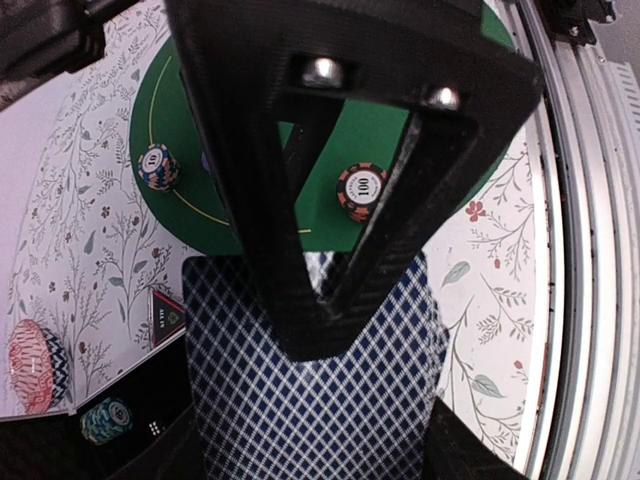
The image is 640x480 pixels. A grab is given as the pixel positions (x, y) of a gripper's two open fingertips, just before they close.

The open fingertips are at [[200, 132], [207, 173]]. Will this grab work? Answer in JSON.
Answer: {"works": false, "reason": "misses"}

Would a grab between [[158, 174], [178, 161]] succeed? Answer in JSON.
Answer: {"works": false, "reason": "too_narrow"}

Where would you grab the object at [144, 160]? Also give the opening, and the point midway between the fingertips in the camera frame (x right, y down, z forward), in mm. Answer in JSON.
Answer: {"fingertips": [[151, 198], [184, 148]], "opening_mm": 66, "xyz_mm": [-163, -67, 345]}

